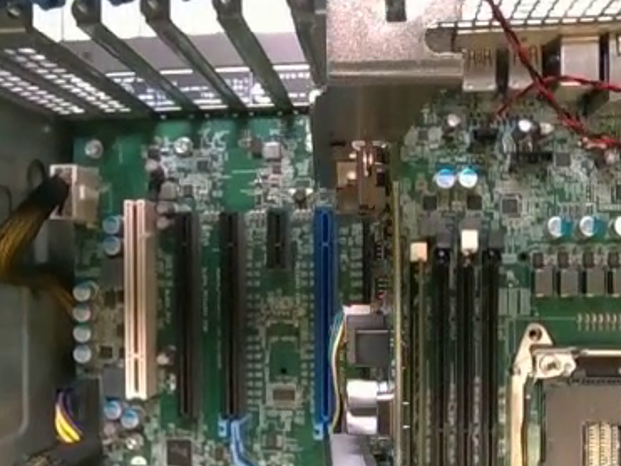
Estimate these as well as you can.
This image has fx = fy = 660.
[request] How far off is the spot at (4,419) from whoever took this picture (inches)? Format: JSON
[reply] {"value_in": 10.0}
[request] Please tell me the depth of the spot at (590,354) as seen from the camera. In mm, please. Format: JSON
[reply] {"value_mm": 271}
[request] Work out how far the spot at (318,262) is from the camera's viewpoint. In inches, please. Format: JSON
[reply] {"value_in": 11.2}
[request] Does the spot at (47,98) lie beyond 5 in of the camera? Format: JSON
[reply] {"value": true}
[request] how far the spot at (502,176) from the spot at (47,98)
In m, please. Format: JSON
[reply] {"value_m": 0.189}
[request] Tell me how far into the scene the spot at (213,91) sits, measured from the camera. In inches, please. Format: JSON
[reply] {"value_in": 10.4}
